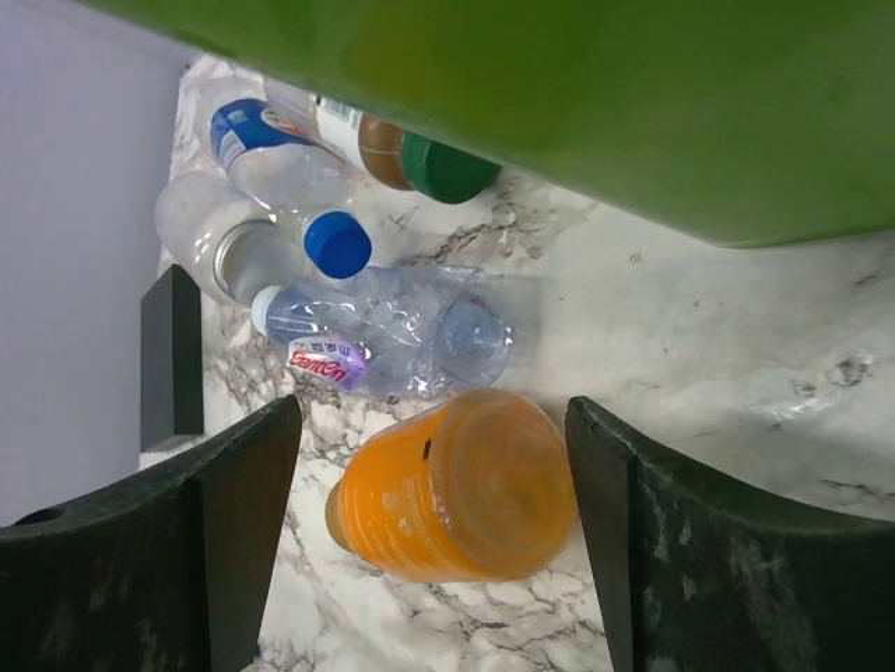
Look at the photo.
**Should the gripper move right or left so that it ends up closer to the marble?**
right

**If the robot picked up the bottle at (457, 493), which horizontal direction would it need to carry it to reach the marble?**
right

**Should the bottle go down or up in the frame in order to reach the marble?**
up

